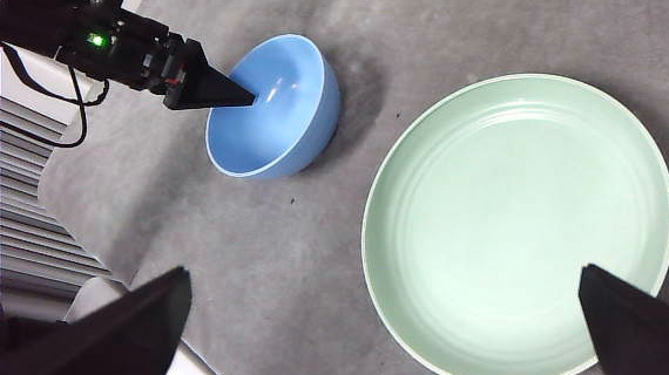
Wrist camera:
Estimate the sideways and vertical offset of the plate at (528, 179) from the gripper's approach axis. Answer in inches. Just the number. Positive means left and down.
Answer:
-3.7, +2.8
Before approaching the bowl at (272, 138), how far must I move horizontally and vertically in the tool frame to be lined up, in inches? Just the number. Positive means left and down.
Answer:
+4.1, +3.6
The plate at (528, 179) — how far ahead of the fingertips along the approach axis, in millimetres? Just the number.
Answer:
218
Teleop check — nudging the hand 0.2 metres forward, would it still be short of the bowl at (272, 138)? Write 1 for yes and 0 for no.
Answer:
1
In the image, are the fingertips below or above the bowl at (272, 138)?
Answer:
below
